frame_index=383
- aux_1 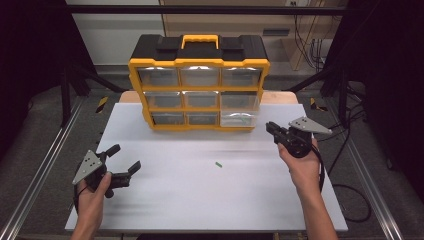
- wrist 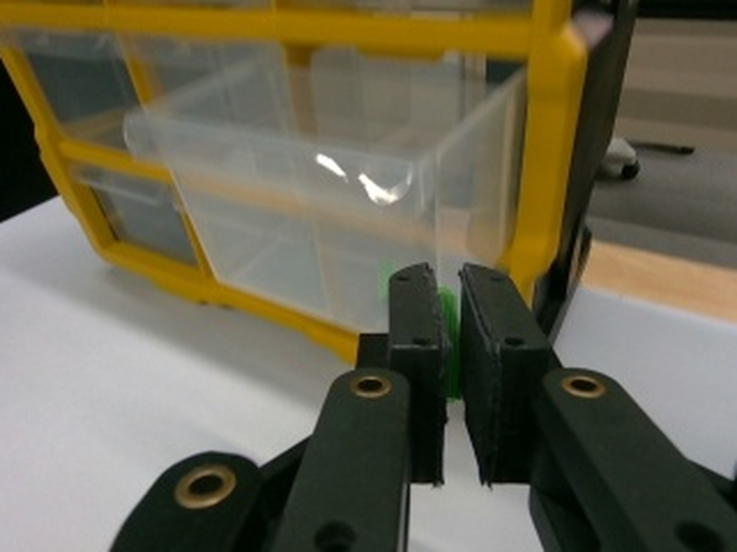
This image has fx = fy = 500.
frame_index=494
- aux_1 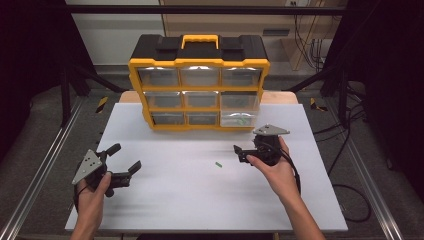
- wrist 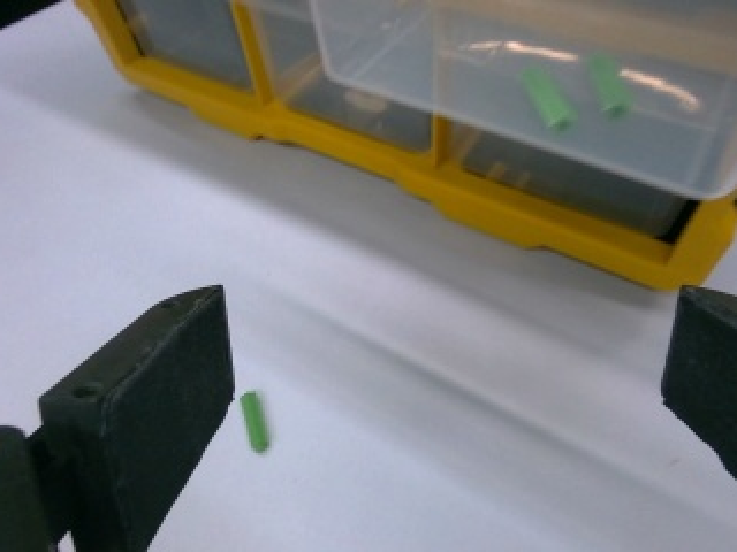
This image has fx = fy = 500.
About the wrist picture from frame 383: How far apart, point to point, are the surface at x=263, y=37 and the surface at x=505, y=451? The distance is about 8.7 in.
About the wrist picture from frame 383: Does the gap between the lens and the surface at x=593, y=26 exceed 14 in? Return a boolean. false
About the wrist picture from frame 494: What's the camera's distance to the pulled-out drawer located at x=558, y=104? 4.4 in, roughly.
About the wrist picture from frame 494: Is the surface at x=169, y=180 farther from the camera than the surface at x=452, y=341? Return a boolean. true
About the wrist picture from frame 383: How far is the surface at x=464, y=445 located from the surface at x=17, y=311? About 15.1 in, straight-line.
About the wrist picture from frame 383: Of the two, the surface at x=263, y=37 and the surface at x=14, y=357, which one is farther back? The surface at x=14, y=357 is the farther one.
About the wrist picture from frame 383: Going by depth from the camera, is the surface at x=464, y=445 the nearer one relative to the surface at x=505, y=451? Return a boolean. false
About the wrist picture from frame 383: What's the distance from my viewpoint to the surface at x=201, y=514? 2.1 in.
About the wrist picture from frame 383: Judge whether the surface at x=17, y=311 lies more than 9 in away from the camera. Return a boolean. true
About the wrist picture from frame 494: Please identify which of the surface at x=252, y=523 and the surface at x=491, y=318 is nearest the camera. The surface at x=252, y=523 is closer to the camera.
